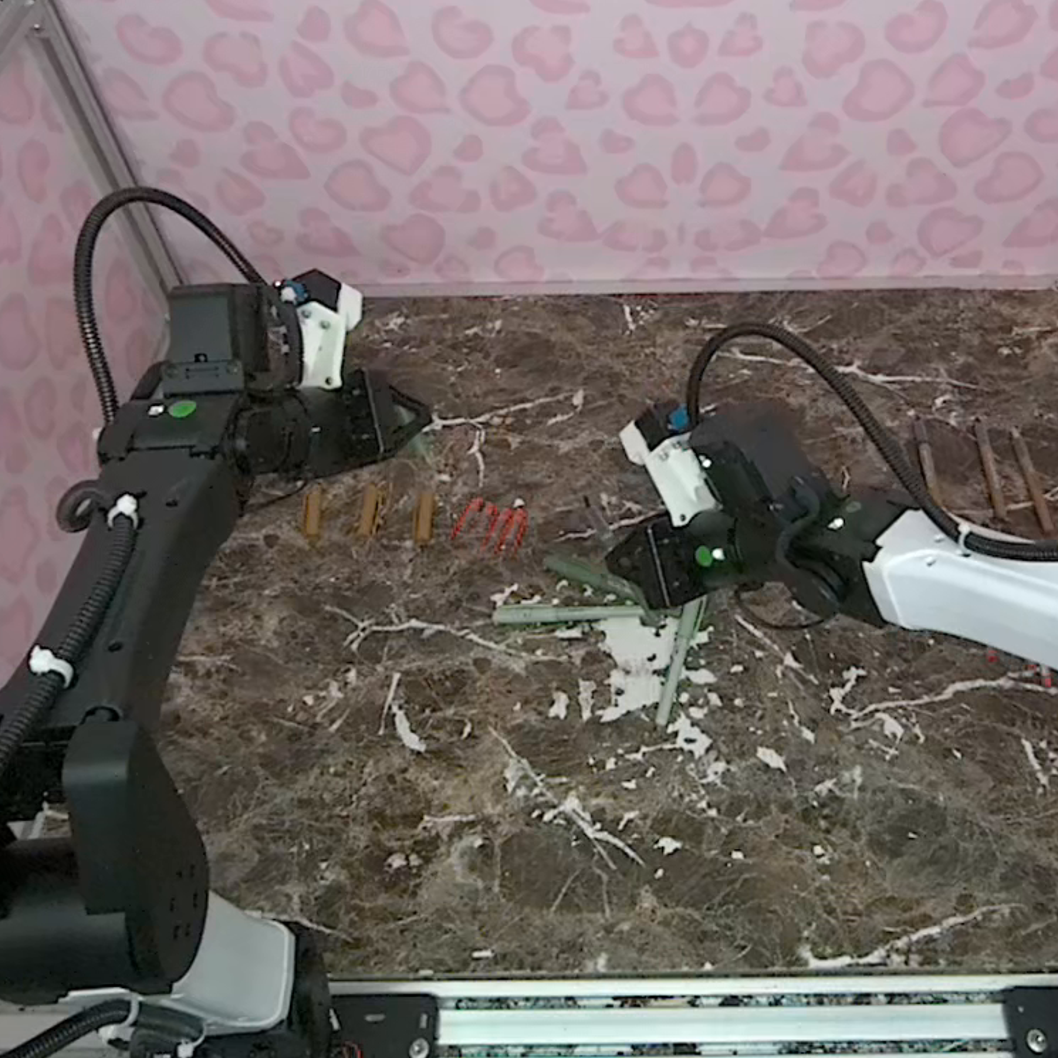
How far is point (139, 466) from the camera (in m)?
0.574
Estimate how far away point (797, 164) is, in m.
1.142
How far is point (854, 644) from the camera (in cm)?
95.1
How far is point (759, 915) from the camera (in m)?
0.811
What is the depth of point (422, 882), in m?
0.825
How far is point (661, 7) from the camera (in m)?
1.006
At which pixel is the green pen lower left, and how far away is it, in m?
(510, 612), 0.965 m
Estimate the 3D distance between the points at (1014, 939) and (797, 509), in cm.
39.2
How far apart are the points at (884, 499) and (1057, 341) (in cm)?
61.1
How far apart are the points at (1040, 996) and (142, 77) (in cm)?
111.7
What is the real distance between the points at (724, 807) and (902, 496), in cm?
34.8
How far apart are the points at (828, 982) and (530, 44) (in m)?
0.849
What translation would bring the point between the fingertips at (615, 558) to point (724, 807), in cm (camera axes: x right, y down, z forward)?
8.9, 19.9, -1.5
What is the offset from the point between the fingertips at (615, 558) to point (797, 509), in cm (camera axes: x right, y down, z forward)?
12.2, -6.2, -17.3
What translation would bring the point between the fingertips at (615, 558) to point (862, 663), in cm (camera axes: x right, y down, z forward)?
21.7, 10.3, 6.0
